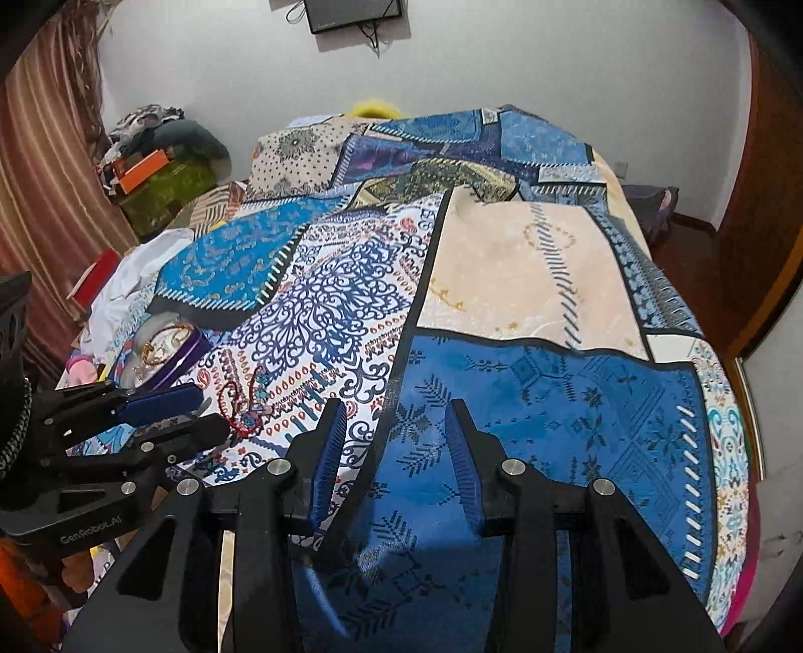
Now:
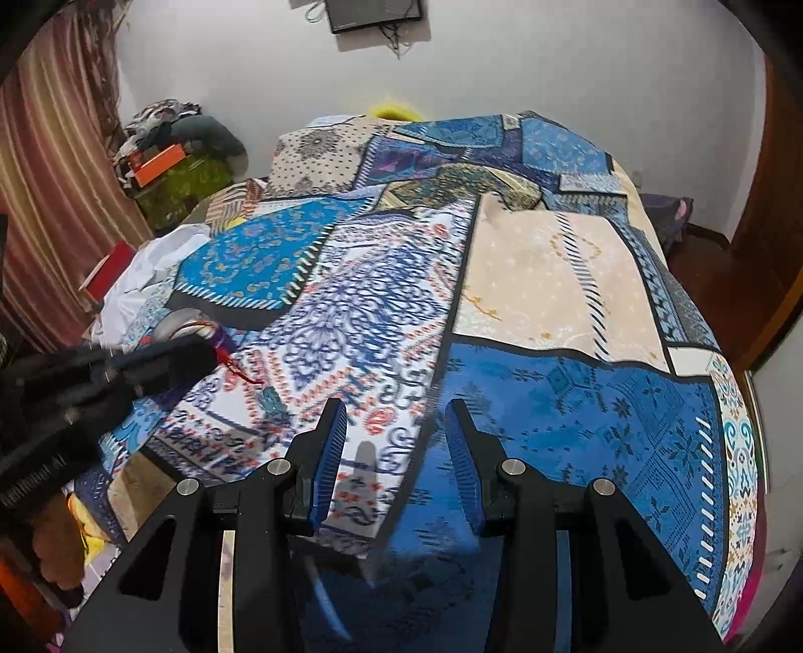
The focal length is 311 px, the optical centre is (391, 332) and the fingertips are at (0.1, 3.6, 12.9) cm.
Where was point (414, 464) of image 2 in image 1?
[372, 458]
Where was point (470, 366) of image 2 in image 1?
[431, 359]
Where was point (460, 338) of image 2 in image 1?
[423, 330]
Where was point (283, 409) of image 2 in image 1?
[250, 405]
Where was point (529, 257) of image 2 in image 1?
[500, 248]
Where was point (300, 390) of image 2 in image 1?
[267, 386]
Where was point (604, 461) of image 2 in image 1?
[572, 453]
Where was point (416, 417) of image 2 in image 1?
[375, 410]
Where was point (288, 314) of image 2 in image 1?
[257, 313]
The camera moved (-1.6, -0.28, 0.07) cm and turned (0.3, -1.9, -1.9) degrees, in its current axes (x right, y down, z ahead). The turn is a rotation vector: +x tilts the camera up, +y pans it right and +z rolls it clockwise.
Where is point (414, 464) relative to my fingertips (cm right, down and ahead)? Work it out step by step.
Match in image 1: (372, 458)
Lens distortion: small
Without the rotation = (372, 458) rotated by (-0.3, 1.9, 1.9) degrees = (378, 459)
Shift in x = 378 - 414 = -36 px
Pixels from centre = 378 - 391 = -13 px
Depth = (focal length * move right - pixels from centre * move ahead) / shift = (311 * (-1.6) - (-13) * 0.07) / (-36) = (-497.6 - (-0.91)) / (-36) = -496.69 / (-36) = 13.8 cm
Right of the camera ~ 1.1 cm
Down from the camera ~ 6.3 cm
Offset = (right, down, depth) - fingertips = (1.1, 6.3, 13.8) - (0.1, 3.6, 12.9) = (1.0, 2.7, 0.9) cm
If I closed now, would that point be between the fingertips? no
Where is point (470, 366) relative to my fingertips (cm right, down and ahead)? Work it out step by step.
Match in image 1: (431, 359)
Lens distortion: small
Without the rotation = (431, 359) rotated by (-0.3, 1.9, 1.9) degrees = (441, 362)
Shift in x = 441 - 470 = -29 px
Pixels from centre = 441 - 391 = 50 px
Depth = (focal length * move right - pixels from centre * move ahead) / shift = (311 * (-1.6) - 50 * 0.07) / (-29) = (-497.6 - 3.5) / (-29) = -501.1 / (-29) = 17.3 cm
Right of the camera ~ 4.5 cm
Down from the camera ~ 2.0 cm
Offset = (right, down, depth) - fingertips = (4.5, 2.0, 17.3) - (0.1, 3.6, 12.9) = (4.4, -1.6, 4.4) cm
If I closed now, would that point be between the fingertips? no
